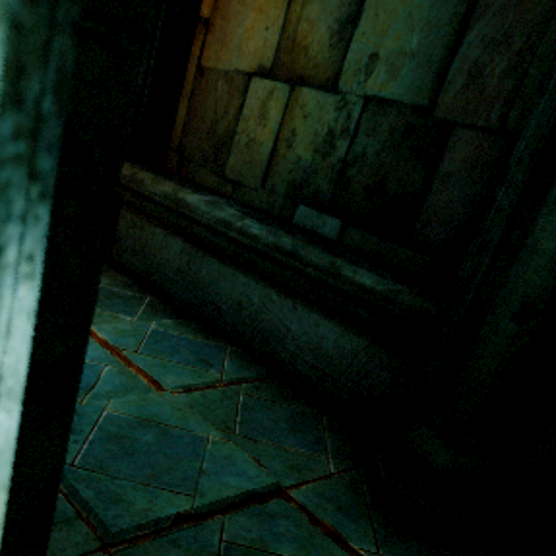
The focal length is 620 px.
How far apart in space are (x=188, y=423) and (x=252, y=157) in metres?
2.54

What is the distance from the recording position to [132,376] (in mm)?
3535

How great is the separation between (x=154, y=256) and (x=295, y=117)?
1.57 m

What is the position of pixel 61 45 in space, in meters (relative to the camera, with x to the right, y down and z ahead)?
(-0.10, -0.11, 0.29)

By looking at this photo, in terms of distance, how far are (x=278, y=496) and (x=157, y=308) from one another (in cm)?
222

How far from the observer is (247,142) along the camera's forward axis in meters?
5.05

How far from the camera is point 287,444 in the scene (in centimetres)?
329

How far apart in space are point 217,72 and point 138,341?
8.10ft

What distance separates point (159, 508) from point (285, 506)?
0.67 m

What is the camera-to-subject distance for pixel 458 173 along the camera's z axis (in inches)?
157

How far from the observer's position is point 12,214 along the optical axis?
291mm

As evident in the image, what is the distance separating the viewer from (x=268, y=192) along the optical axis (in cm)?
490

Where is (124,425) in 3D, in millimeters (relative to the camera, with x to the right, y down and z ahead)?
(-743, 716, 2865)

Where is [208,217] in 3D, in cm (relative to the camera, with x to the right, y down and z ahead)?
(-54, -42, 462)

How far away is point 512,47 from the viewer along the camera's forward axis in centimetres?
382

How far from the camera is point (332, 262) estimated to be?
393 cm

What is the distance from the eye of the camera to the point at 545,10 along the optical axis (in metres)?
3.73
